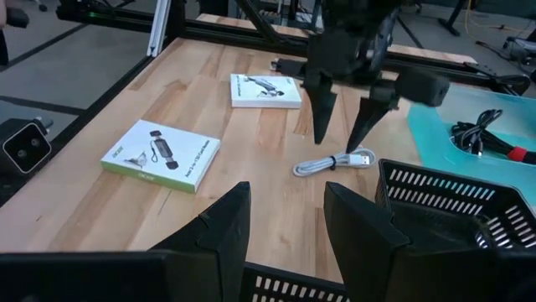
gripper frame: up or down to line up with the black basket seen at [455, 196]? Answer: down
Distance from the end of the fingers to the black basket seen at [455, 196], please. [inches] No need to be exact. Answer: 11
